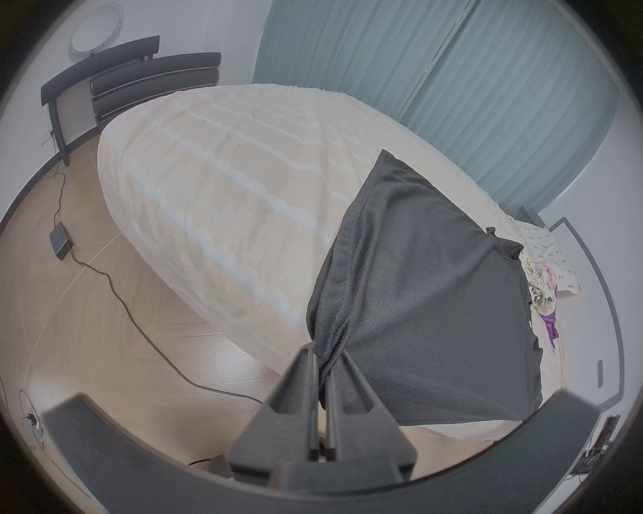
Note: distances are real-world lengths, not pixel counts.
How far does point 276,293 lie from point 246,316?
48 millimetres

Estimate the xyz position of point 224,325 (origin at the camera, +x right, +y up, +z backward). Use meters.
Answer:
(-0.123, -0.087, -0.196)

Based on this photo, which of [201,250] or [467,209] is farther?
[467,209]

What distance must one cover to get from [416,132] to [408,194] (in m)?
1.534

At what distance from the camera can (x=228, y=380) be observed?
1.226 feet

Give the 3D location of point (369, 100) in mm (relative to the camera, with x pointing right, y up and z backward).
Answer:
(425, 1385, -1176)

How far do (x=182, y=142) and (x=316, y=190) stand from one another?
203mm

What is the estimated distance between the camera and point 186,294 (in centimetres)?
20.3

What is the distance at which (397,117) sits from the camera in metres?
1.165

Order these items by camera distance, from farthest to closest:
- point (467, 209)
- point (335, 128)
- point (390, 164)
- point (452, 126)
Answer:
point (452, 126), point (467, 209), point (335, 128), point (390, 164)

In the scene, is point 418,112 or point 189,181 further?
point 418,112

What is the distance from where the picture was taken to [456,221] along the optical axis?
286 mm

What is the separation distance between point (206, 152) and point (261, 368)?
0.498 meters

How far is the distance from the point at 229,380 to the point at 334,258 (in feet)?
1.570

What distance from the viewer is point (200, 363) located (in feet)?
1.211

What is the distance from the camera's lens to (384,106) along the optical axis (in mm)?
1150

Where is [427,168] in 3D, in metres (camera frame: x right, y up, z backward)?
(0.345, 0.285, -0.470)

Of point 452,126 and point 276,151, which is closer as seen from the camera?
point 276,151

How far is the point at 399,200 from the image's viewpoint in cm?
23.3

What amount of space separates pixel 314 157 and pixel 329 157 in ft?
0.124

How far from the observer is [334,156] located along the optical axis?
10.57 inches

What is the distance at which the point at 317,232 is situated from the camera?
0.546 feet

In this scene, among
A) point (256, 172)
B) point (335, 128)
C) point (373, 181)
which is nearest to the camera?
point (256, 172)
